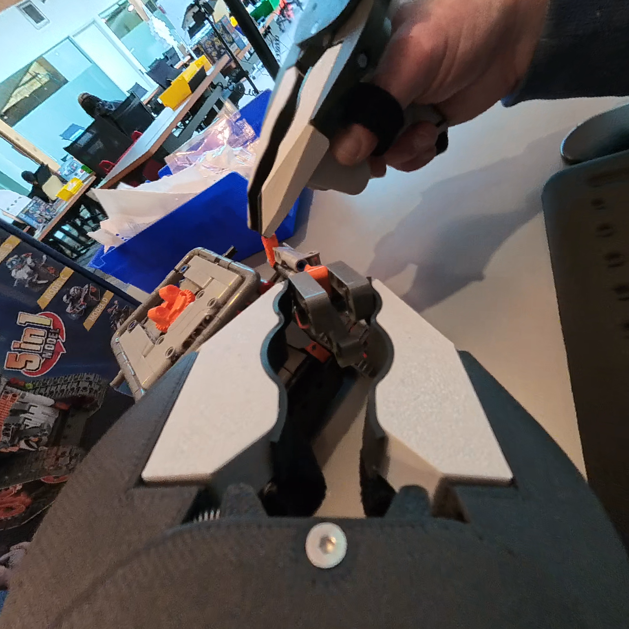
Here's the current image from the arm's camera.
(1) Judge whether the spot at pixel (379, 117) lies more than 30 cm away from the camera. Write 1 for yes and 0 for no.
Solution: 0
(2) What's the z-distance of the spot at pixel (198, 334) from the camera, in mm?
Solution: 171 mm, roughly.
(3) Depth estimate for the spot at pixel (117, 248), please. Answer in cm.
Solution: I'd say 42.7 cm.
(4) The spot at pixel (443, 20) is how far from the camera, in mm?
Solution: Roughly 166 mm from the viewpoint.
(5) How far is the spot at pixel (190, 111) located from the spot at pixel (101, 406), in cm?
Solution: My estimate is 251.7 cm.
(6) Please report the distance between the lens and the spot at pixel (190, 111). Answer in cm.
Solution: Around 229.5 cm.
